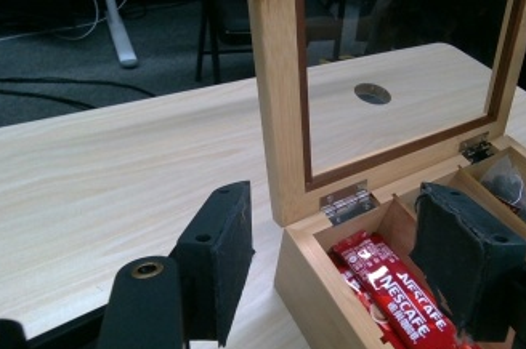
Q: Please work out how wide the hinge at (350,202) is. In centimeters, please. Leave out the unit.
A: 1.8
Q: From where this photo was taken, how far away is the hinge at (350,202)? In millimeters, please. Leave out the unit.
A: 225
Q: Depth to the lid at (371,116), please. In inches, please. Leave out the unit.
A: 8.7
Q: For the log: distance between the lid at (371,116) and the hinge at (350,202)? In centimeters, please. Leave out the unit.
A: 5.7
